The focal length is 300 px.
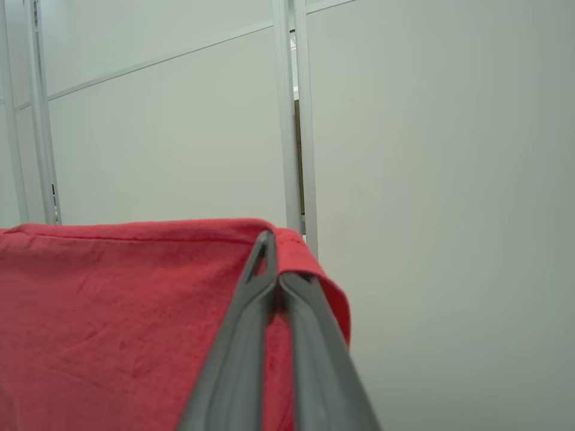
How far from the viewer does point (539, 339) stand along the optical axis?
2.055 feet

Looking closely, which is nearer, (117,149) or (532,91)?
(532,91)

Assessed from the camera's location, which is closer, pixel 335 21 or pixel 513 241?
pixel 513 241

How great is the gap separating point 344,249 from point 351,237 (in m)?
0.034

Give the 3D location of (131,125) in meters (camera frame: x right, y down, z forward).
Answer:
(-0.490, -0.284, 0.897)

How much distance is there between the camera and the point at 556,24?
1.881ft

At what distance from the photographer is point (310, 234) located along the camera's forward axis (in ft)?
2.490

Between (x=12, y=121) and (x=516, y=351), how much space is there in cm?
169.0

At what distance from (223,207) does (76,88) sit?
2.231 ft

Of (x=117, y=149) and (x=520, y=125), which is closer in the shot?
(x=520, y=125)

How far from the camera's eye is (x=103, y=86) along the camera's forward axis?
908 millimetres

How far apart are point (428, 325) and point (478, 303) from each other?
0.377ft

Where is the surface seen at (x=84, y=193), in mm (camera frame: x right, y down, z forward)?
(-720, -80, 1001)

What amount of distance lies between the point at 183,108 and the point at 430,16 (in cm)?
64.6

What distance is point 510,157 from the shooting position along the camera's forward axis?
620 mm

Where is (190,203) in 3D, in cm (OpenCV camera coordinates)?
(-28.9, -3.4, 87.1)

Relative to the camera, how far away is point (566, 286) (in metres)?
0.606

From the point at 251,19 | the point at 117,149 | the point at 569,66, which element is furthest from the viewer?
the point at 117,149

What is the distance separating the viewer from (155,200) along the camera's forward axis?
0.909m

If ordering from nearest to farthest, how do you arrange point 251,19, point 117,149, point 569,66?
point 569,66 < point 251,19 < point 117,149

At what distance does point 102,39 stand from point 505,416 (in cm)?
148.3

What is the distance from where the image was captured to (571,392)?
61.5cm

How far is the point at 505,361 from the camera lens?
0.648m
